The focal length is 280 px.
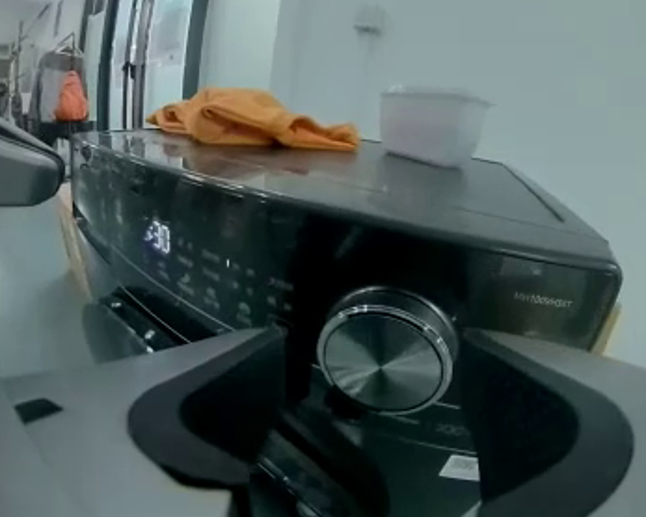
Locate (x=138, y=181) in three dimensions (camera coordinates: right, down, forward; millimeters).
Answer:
(-144, -53, 197)

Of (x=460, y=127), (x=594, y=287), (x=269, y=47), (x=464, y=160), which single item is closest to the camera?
(x=594, y=287)

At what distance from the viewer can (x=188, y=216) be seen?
175 mm

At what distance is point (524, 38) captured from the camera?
0.483 metres

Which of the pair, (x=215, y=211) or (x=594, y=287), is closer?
(x=594, y=287)

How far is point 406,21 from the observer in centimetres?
62.4

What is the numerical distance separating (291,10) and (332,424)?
1170 mm

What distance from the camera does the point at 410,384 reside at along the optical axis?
12.1 cm

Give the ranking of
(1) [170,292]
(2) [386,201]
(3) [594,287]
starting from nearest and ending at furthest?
(3) [594,287] < (2) [386,201] < (1) [170,292]

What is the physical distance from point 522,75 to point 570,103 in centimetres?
15.8

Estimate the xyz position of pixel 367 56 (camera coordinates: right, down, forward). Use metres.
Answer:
(0.127, -0.635, 0.734)

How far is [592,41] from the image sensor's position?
15.20 inches

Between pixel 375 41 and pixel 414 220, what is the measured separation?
88.1 cm

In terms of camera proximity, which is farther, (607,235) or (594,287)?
(607,235)

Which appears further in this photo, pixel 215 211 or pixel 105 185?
pixel 105 185

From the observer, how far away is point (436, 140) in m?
0.292

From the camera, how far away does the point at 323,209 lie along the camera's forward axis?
0.133 m

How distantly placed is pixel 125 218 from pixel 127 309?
3.73 inches

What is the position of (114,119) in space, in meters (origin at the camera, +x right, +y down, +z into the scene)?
(-2.203, -1.282, 2.381)

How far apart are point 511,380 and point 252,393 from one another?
0.238ft

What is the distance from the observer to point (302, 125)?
309mm

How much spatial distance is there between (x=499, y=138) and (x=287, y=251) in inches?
30.71

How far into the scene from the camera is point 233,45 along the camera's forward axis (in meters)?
1.297
